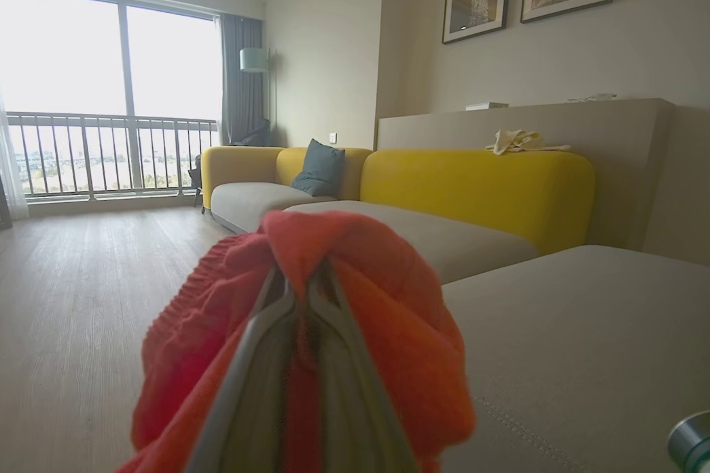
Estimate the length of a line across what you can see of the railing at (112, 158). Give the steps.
True size ≈ 72.2 cm
Endpoints: (112, 115), (112, 193)
Size in pixels = 193 − 115 = 78 px
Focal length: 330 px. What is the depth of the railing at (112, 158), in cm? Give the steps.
Distance from the camera = focal length × true size / size in pixels = 330 × 72.2 / 78 = 305.5 cm
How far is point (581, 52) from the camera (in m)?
1.514
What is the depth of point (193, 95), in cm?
343.6
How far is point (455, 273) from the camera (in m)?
0.991
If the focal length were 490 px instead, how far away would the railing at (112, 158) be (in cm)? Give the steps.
Distance from the camera = focal length × true size / size in pixels = 490 × 72.2 / 78 = 453.6 cm
